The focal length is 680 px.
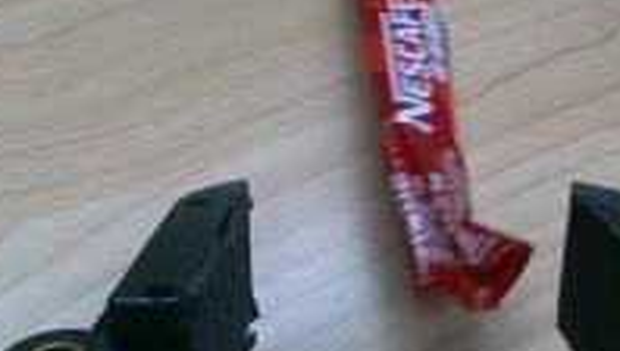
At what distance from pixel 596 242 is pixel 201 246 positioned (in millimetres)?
50

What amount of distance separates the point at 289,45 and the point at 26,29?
2.40 inches

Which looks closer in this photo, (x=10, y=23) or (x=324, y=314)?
(x=324, y=314)

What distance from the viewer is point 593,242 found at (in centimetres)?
8.8

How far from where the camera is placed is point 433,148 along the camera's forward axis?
130 mm

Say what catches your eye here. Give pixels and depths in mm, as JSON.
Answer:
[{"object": "red sachet", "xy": [414, 89], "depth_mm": 137}]

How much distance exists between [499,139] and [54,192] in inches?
3.79

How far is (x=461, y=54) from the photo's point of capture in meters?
0.17

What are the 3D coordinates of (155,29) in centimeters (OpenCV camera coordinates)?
(-3.7, -3.5, 16.5)

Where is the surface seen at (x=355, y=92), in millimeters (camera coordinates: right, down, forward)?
(11, -19, 159)

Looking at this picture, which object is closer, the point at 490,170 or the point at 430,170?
the point at 430,170

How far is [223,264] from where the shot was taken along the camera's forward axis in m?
0.08

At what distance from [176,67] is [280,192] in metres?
0.04

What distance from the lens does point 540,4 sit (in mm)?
184

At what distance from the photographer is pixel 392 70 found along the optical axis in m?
0.14

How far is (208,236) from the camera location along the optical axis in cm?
8.2

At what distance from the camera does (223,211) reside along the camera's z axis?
0.09 m

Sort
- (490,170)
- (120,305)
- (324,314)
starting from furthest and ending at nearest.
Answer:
(490,170) → (324,314) → (120,305)
